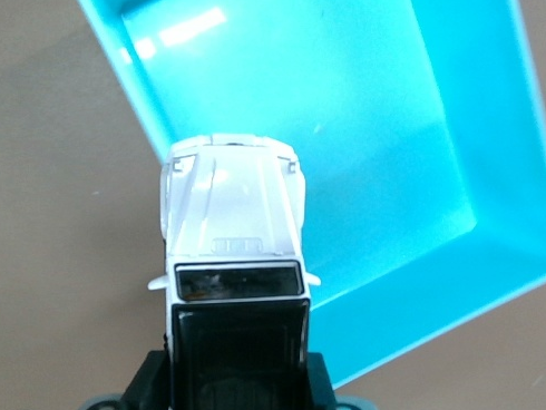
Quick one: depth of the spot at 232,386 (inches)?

5.0 in.

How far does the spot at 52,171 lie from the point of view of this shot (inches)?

13.2 in.

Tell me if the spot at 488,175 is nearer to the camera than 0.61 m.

Yes.

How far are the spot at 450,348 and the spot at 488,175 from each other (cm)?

18.5 cm.

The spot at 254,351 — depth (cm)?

12.8 cm.

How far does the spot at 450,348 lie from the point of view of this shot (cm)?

43.6 cm.

